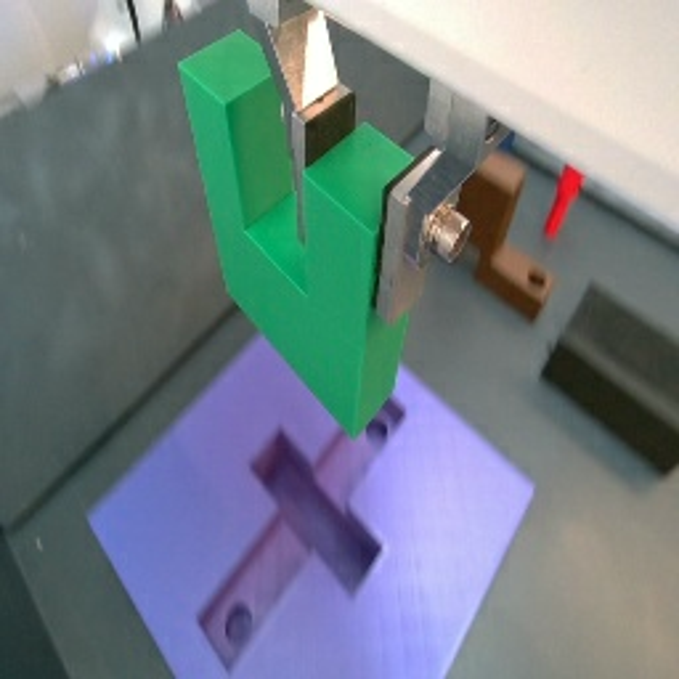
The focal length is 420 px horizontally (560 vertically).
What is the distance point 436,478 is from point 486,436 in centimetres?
9.9

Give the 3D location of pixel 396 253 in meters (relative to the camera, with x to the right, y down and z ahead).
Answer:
(0.019, -0.020, 0.123)

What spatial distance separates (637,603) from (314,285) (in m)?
0.328

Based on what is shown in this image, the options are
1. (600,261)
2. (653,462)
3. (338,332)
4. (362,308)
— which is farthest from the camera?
(600,261)

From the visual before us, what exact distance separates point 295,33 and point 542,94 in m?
0.083

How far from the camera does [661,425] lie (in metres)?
0.337

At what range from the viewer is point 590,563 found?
32.7 cm

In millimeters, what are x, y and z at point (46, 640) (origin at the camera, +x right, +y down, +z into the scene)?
(-208, 163, 300)

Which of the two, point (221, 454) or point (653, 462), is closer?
point (221, 454)

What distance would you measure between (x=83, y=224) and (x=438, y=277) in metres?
0.356

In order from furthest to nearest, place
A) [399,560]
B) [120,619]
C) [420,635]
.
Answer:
1. [120,619]
2. [399,560]
3. [420,635]

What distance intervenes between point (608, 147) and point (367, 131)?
0.100m

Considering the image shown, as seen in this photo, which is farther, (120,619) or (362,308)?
(120,619)

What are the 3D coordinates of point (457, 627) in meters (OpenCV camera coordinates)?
(0.079, 0.135, 0.260)

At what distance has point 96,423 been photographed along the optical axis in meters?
0.370

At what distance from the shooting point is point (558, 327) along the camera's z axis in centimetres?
43.5

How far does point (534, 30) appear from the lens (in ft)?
0.210

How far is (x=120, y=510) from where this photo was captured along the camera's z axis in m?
0.294

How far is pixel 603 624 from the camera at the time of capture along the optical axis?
30.8 cm

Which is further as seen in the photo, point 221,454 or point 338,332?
point 221,454

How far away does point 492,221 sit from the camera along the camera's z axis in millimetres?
410

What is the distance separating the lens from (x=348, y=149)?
14.4 centimetres

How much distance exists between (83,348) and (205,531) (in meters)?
0.179
